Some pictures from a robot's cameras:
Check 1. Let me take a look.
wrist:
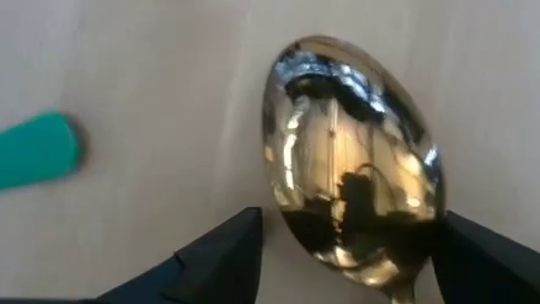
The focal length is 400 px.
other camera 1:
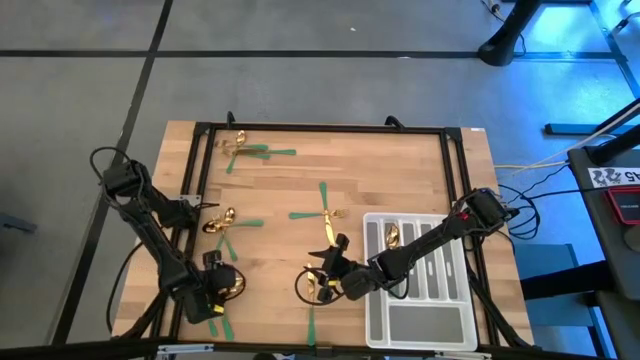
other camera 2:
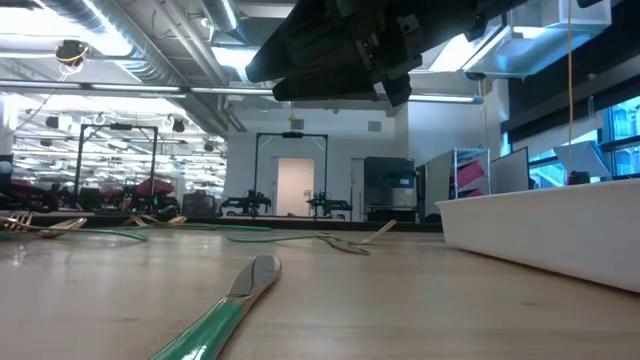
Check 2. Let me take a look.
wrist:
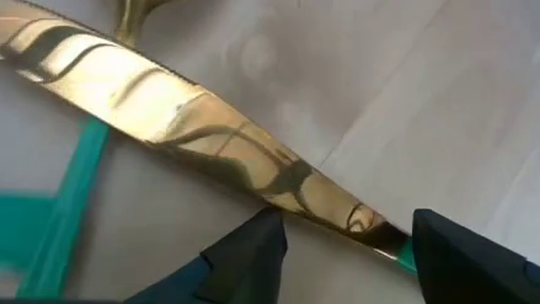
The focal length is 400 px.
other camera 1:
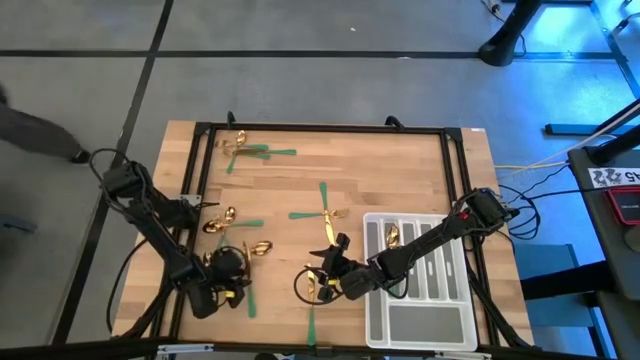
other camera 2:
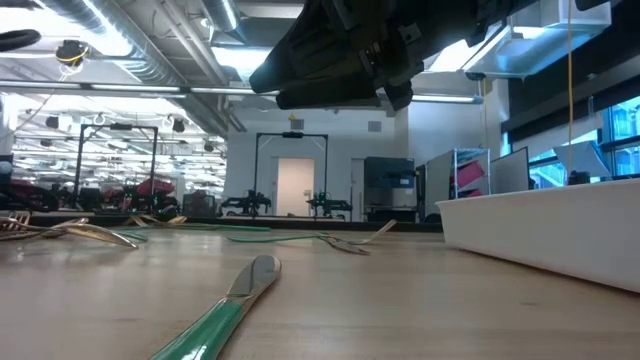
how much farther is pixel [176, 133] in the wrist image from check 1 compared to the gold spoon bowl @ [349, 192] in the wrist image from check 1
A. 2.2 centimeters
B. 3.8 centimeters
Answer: A
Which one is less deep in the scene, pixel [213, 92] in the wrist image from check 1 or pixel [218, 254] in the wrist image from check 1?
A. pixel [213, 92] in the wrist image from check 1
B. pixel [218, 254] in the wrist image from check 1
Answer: B
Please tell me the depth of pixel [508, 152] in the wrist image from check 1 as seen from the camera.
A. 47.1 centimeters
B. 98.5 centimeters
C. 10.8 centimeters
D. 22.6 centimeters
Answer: C
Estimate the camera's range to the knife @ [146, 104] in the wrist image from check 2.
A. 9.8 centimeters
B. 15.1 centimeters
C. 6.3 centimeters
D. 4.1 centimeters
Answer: A
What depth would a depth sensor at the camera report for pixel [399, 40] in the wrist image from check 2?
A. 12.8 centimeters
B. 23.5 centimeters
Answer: A
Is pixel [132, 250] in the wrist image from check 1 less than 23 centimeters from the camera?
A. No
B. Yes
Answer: B
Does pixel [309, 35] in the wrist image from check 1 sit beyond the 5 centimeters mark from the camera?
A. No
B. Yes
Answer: B
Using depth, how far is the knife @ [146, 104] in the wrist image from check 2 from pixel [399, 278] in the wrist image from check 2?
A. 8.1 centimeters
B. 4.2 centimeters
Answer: A
